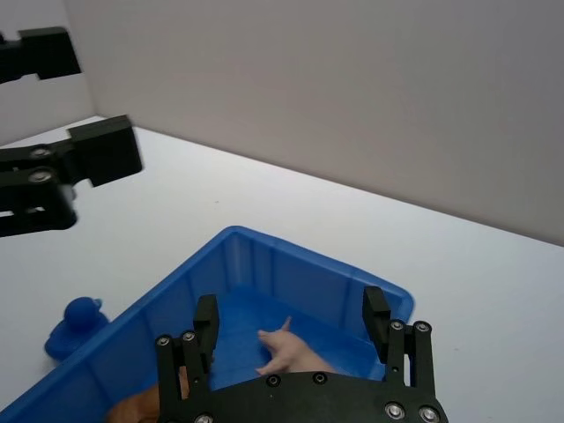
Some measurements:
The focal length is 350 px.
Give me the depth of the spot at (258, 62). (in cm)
Roughly 51.3 cm from the viewpoint.
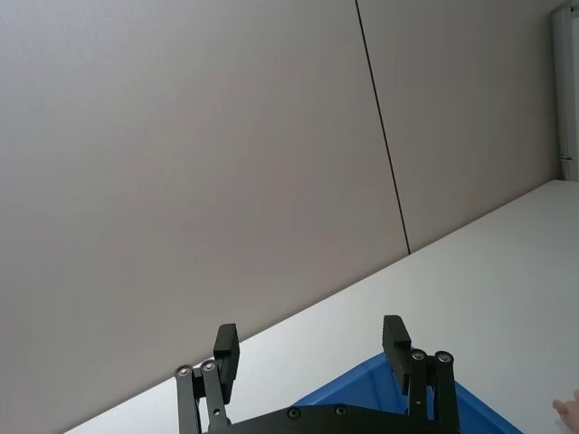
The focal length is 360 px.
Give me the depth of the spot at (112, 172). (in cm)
Roughly 46.2 cm from the viewpoint.
